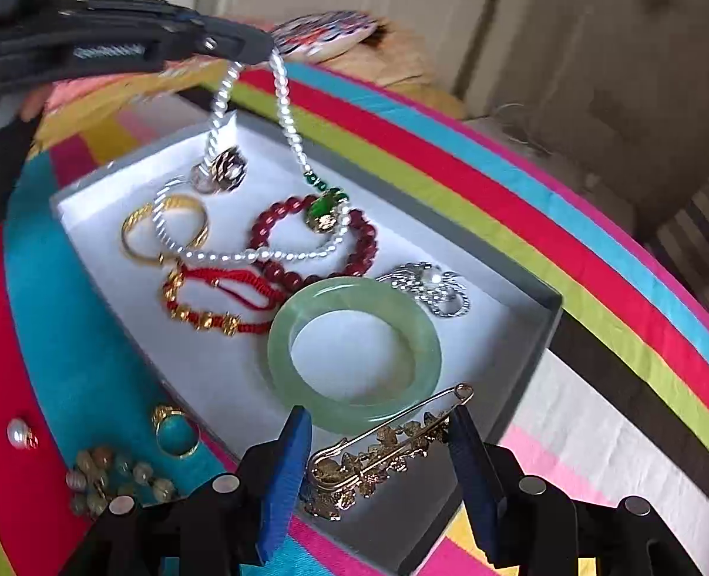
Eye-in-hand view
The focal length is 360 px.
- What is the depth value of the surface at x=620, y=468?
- 15.0cm
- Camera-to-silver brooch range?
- 19.9cm
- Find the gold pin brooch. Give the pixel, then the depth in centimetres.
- x=378, y=445, 11.4cm
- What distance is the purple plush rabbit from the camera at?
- I can't tell, because I don't see any purple plush rabbit.
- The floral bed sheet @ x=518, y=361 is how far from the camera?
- I can't see the floral bed sheet here.
